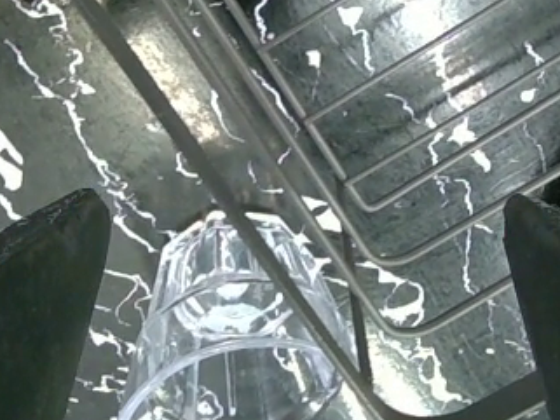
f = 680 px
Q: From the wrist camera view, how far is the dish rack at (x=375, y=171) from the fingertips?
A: about 13 centimeters
